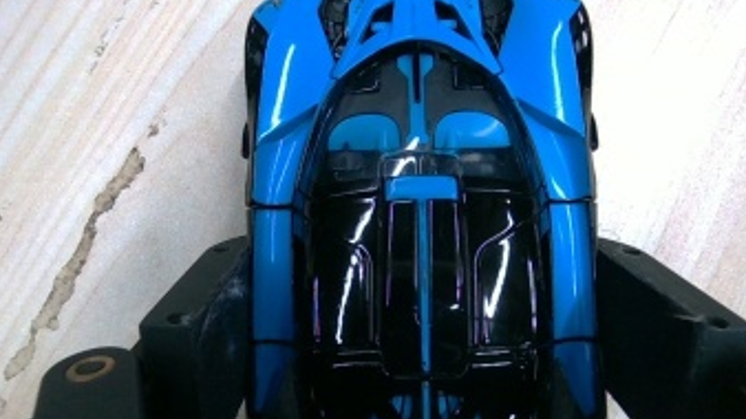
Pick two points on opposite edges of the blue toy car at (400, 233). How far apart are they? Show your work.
Real span ≈ 5.8 cm
Endpoints: (249, 236), (594, 230)
Span in pixels = √((594 - 249)² + (236 - 230)²) = 345 px
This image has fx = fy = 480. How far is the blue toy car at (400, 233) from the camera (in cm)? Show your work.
Depth = focal length · real span / span in pixels = 480 · 5.8 / 345 = 8.1 cm
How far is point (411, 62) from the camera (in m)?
0.083
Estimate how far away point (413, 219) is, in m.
0.077
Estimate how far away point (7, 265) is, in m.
0.114
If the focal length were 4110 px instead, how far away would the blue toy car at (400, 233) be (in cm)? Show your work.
Depth = focal length · real span / span in pixels = 4110 · 5.8 / 345 = 69.1 cm
